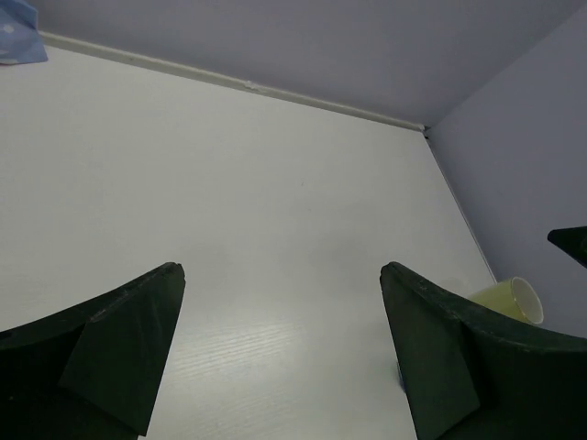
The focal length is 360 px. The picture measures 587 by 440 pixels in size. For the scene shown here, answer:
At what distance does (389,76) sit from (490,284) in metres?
0.49

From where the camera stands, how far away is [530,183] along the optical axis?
783 millimetres

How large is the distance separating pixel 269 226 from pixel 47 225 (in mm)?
265

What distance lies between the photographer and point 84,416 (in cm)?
8.0

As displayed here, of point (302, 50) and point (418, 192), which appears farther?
point (418, 192)

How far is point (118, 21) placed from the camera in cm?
50.7

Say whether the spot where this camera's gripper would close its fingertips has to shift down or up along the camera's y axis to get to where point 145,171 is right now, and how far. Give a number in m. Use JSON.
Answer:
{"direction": "up", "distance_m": 0.084}

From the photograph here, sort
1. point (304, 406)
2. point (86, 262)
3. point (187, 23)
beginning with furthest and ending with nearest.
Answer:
point (187, 23) → point (304, 406) → point (86, 262)

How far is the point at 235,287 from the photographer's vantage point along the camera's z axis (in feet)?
1.46

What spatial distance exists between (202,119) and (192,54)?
12.4 centimetres

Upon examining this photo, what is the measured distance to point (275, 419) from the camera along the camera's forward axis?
15.78 inches

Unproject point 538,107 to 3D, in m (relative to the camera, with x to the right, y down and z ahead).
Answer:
(0.526, -0.255, 0.769)

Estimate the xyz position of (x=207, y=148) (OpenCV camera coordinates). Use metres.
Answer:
(-0.131, -0.114, 0.530)

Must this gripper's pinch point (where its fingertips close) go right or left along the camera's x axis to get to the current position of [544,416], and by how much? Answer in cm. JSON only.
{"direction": "right", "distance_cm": 4.5}

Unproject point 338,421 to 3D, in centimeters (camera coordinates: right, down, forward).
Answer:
(5.3, 24.2, 43.9)

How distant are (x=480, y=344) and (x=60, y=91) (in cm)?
54.6

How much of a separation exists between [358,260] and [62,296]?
40.2 centimetres

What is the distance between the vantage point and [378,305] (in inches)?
21.99

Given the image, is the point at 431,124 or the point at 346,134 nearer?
the point at 346,134

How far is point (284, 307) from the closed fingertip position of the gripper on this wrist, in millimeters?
332

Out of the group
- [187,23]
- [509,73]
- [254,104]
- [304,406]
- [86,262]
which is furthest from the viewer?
[509,73]

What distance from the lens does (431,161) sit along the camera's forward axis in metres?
0.88

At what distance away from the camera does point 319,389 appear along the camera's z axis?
0.45 metres

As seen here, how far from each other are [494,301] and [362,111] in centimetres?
48.7

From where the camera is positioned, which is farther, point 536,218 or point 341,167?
point 536,218

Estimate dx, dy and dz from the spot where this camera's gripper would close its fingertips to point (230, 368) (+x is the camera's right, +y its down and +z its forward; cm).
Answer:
(-6.7, 14.3, 24.8)

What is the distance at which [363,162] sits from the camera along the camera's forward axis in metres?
0.72
